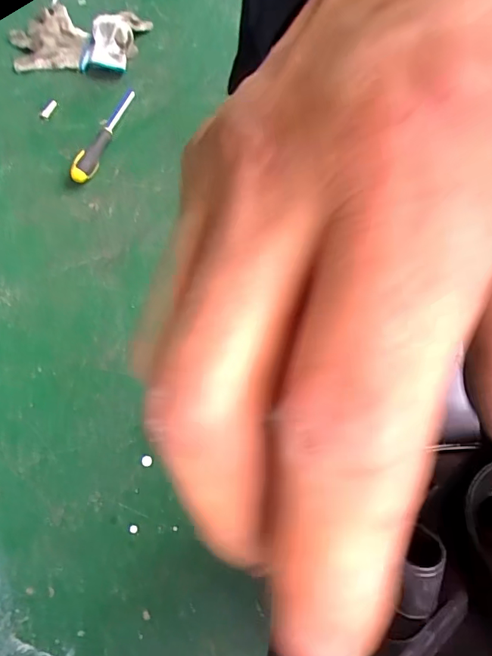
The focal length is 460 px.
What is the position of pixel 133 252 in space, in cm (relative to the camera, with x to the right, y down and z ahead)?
(-16.7, -11.1, 68.6)

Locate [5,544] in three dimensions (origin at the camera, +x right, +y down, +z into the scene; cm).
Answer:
(-28.8, 25.9, 55.8)

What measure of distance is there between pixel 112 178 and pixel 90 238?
107 millimetres

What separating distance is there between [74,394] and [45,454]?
8.2 centimetres

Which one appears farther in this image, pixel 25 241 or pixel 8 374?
pixel 25 241

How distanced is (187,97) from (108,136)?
14.6 centimetres

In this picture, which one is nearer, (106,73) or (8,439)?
(8,439)

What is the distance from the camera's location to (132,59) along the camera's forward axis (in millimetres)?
767

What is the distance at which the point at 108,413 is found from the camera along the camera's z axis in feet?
1.99

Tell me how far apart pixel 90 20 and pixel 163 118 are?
0.780 feet

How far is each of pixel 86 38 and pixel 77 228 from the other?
1.160 ft

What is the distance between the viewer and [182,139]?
71.8 centimetres

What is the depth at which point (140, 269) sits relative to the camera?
0.68 m

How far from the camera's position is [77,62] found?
2.551 ft

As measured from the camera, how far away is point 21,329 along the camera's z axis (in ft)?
2.12

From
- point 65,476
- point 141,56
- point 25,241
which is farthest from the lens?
point 141,56

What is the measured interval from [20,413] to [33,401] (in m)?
0.02

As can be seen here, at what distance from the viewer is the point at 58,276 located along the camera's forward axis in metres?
0.68

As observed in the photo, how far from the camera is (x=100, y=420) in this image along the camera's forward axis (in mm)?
601

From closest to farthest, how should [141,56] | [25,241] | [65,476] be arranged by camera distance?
[65,476]
[25,241]
[141,56]

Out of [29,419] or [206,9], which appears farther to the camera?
[206,9]

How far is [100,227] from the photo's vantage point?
69.4cm

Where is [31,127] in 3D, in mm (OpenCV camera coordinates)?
(-346, -322, 747)
